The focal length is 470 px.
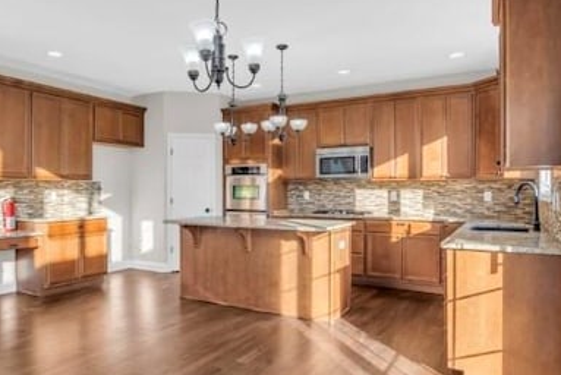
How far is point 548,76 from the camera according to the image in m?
2.62

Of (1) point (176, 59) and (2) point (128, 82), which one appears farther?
(2) point (128, 82)

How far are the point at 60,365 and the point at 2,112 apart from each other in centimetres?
304

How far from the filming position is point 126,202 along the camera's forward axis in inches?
270

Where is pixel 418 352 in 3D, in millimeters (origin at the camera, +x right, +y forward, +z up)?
(1000, 3587, -1218)

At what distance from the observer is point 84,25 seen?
3.95 metres

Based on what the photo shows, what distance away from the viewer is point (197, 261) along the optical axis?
4.95 metres

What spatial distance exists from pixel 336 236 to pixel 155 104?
142 inches

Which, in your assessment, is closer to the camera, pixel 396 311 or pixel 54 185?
pixel 396 311

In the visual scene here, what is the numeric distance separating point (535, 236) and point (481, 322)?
39.3 inches

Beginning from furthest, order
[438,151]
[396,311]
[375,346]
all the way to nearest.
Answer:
[438,151] > [396,311] > [375,346]

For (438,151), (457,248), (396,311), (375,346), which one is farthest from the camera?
(438,151)

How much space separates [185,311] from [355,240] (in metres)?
2.40

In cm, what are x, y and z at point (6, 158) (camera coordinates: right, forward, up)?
(-299, 482, 31)

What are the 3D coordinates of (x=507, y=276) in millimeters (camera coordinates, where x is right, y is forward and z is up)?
(1292, 2851, -511)

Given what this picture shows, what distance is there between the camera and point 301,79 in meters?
6.08

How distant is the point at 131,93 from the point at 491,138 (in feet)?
15.6

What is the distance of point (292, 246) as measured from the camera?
4437 millimetres

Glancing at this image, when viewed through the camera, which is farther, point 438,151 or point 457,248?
point 438,151

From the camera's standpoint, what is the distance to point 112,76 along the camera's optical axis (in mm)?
5803

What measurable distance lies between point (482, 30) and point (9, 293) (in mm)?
5661

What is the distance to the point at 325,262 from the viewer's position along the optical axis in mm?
4411

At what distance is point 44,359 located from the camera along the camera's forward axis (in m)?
3.17
